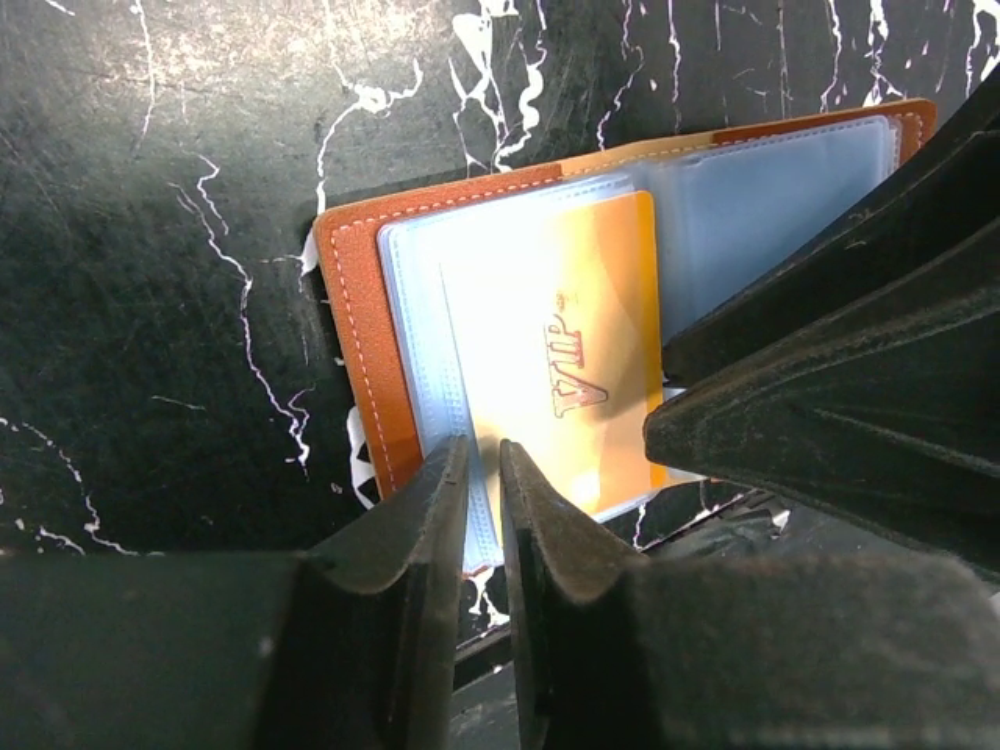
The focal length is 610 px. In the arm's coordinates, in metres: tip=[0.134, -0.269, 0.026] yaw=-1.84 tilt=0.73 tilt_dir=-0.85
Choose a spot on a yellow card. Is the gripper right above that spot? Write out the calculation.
Yellow card: pixel (553, 313)
Going straight down, the gripper lands at: (479, 453)
Offset right in the picture: about 0.018 m
Offset up in the picture: about 0.034 m
Picture right, in the arm's axes = (cos(yaw), sin(yaw)) = (cos(-1.84), sin(-1.84)) = (-0.266, -0.964)
Picture up, in the arm's axes = (-sin(yaw), cos(yaw)) = (0.964, -0.266)
Move = offset right * picture right + offset up * picture up = 0.018 * (-0.266, -0.964) + 0.034 * (0.964, -0.266) = (0.028, -0.026) m
Target = tip + move = (0.134, -0.269) + (0.028, -0.026) = (0.162, -0.295) m
Distance to move = sqrt(0.028^2 + (-0.026)^2) = 0.038 m
Lined up (within 0.02 m)? 0.038 >= 0.02, so no
